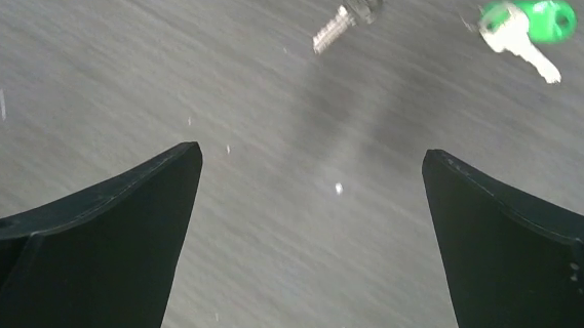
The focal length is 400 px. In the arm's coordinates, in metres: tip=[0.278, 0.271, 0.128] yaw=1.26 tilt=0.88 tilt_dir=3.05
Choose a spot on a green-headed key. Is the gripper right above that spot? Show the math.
Green-headed key: pixel (526, 29)
Where the gripper would land: (355, 133)
Error right in the picture ≈ 0.097 m
Error up in the picture ≈ 0.062 m
Picture right, in the arm's axes = (cos(yaw), sin(yaw)) = (cos(1.26), sin(1.26)) = (0.306, 0.952)
Picture up, in the arm's axes = (-sin(yaw), cos(yaw)) = (-0.952, 0.306)
Move = error right × picture right + error up × picture up = 0.097 × (0.306, 0.952) + 0.062 × (-0.952, 0.306) = (-0.029, 0.111) m
Target = tip + move = (0.278, 0.271) + (-0.029, 0.111) = (0.249, 0.382) m
Distance to move = √((-0.029)² + 0.111²) = 0.115 m
Lined up (within 0.02 m)? 0.115 ≥ 0.02, so no
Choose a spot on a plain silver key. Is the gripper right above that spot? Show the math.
Plain silver key: pixel (351, 12)
Where the gripper would land: (355, 133)
Error right in the picture ≈ -0.002 m
Error up in the picture ≈ 0.075 m
Picture right, in the arm's axes = (cos(yaw), sin(yaw)) = (cos(1.26), sin(1.26)) = (0.306, 0.952)
Picture up, in the arm's axes = (-sin(yaw), cos(yaw)) = (-0.952, 0.306)
Move = error right × picture right + error up × picture up = -0.002 × (0.306, 0.952) + 0.075 × (-0.952, 0.306) = (-0.072, 0.021) m
Target = tip + move = (0.278, 0.271) + (-0.072, 0.021) = (0.206, 0.292) m
Distance to move = √((-0.072)² + 0.021²) = 0.075 m
Lined up (within 0.02 m)? 0.075 ≥ 0.02, so no
